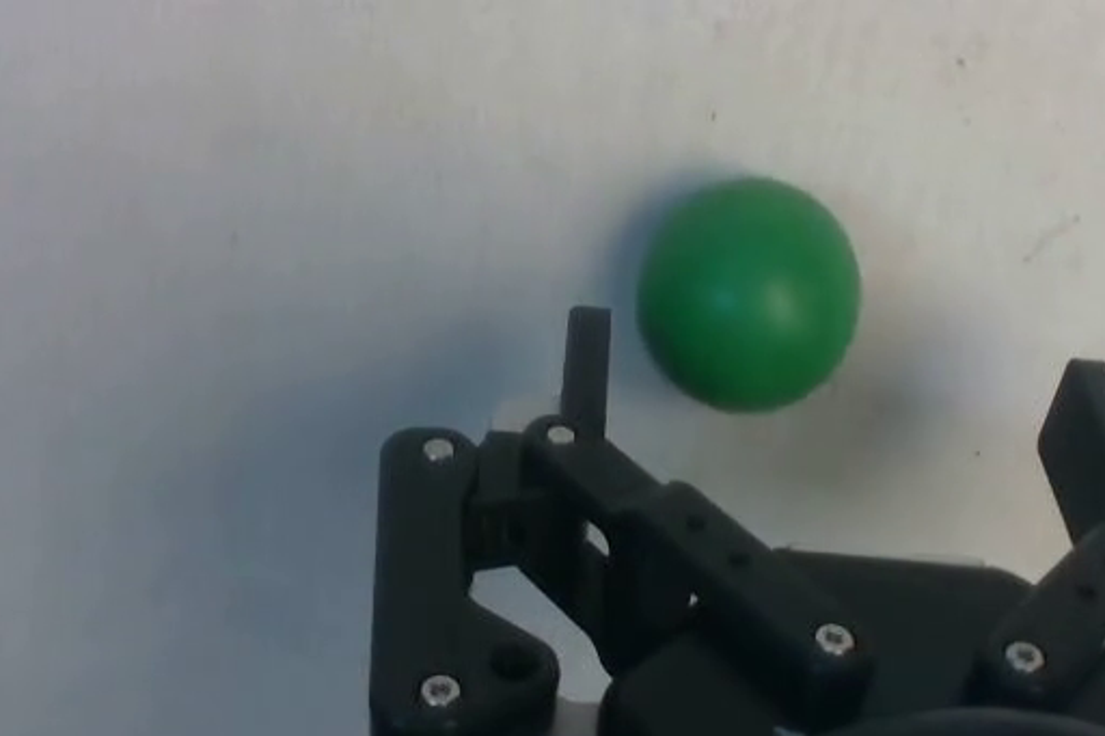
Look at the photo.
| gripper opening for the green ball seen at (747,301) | 0.041 m. |
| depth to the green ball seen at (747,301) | 0.232 m. |
